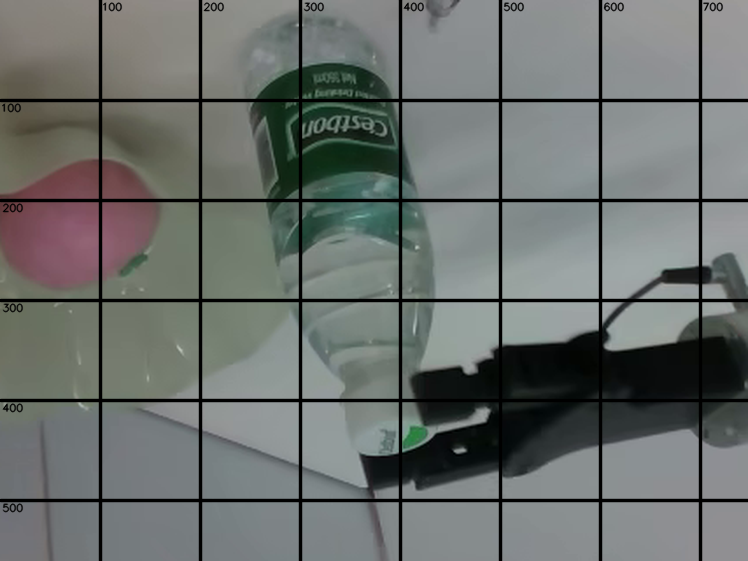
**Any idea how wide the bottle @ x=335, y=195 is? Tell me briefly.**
The true width of the bottle @ x=335, y=195 is 58mm.

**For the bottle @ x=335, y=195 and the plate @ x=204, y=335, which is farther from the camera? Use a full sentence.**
Ranking the bottle @ x=335, y=195 and the plate @ x=204, y=335 by depth, the farther comes out as the plate.

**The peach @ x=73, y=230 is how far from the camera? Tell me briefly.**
The camera's distance to the peach @ x=73, y=230 comes out to 433mm.

